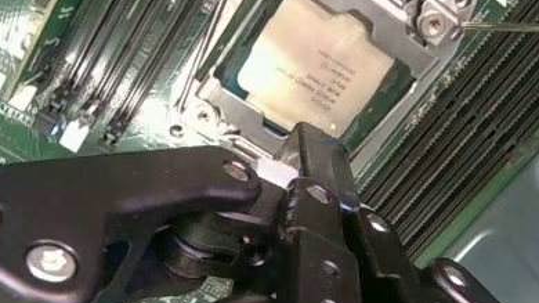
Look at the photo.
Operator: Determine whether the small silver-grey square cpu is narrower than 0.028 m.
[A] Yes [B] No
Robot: B
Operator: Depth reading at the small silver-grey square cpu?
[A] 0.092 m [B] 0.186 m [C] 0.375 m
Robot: B
